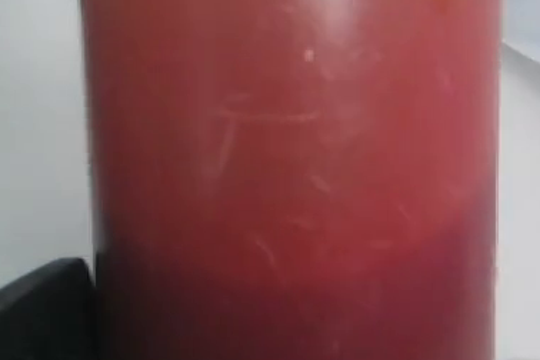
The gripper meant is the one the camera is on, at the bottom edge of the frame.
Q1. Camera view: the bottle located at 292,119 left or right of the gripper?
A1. left

